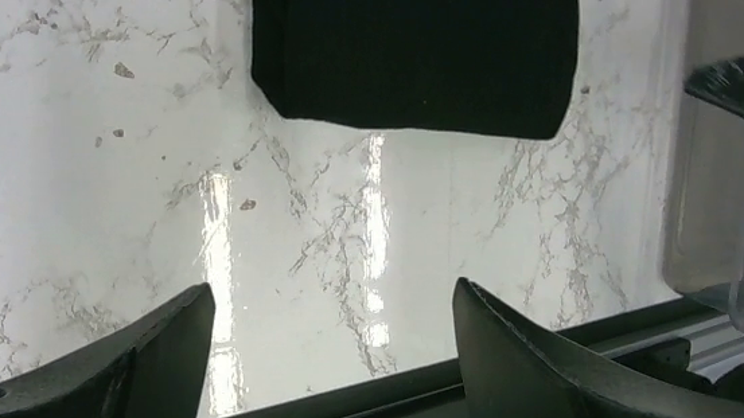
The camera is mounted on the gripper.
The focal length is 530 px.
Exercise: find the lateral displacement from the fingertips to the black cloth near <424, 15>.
6.2 cm to the right
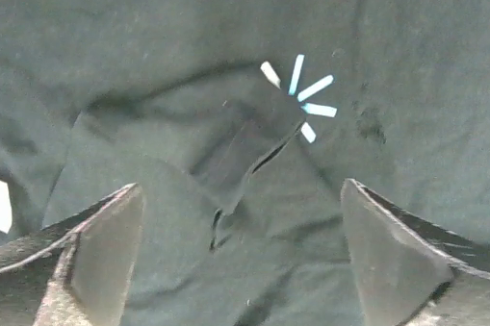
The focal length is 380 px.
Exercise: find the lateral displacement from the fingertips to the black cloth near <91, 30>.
8.3 cm to the left
